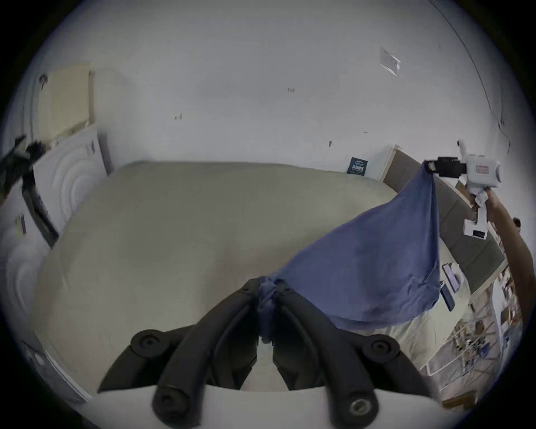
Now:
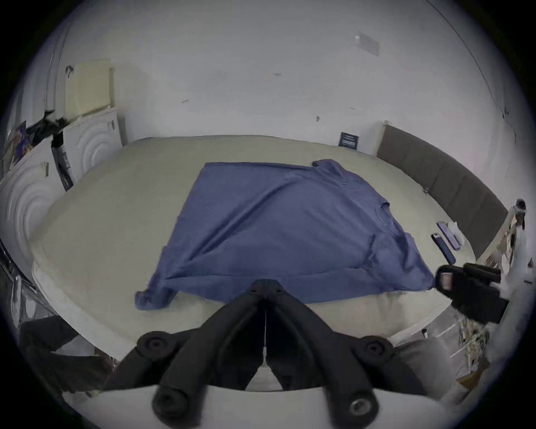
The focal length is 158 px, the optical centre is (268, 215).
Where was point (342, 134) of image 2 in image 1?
[353, 159]
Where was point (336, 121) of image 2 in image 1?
[346, 145]
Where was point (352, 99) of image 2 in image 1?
[366, 121]
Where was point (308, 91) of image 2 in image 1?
[322, 112]
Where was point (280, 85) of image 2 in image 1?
[292, 103]
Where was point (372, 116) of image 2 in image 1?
[382, 140]
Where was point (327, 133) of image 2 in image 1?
[337, 159]
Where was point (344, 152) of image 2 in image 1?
[356, 183]
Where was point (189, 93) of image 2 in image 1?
[182, 108]
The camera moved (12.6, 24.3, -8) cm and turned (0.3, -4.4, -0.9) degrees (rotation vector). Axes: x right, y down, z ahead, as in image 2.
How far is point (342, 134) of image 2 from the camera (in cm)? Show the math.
Match in image 1: (353, 159)
Lens distortion: too large to triangulate
Depth ≈ 107.9 cm
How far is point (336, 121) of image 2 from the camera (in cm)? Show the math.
Match in image 1: (346, 145)
Lens distortion: too large to triangulate
Depth ≈ 101.2 cm
